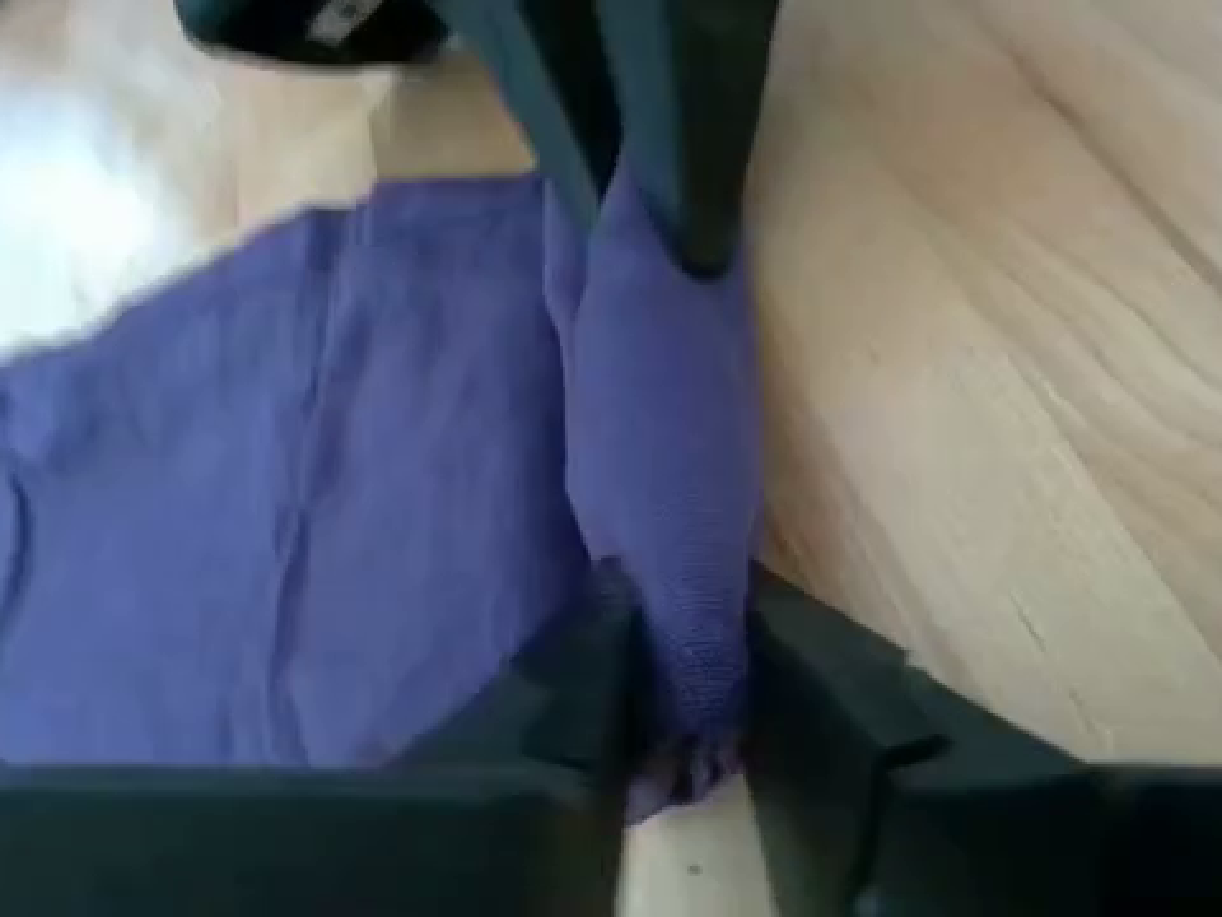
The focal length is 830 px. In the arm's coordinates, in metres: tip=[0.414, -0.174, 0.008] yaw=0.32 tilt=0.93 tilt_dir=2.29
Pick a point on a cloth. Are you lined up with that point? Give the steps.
Cloth: pixel (197, 546)
Going straight down, the gripper lands at: (684, 610)
Error right in the picture: about -0.120 m
Error up in the picture: about 0.035 m
Picture right, in the arm's axes = (cos(yaw), sin(yaw)) = (cos(0.32), sin(0.32)) = (0.949, 0.315)
Picture up, in the arm's axes = (-sin(yaw), cos(yaw)) = (-0.315, 0.949)
Move = error right * picture right + error up * picture up = -0.120 * (0.949, 0.315) + 0.035 * (-0.315, 0.949) = (-0.125, -0.005) m
Target = tip + move = (0.414, -0.174) + (-0.125, -0.005) = (0.289, -0.179) m
Length of the move = sqrt((-0.125)^2 + (-0.005)^2) = 0.125 m
Lined up (within 0.02 m)? 0.125 >= 0.02, so no
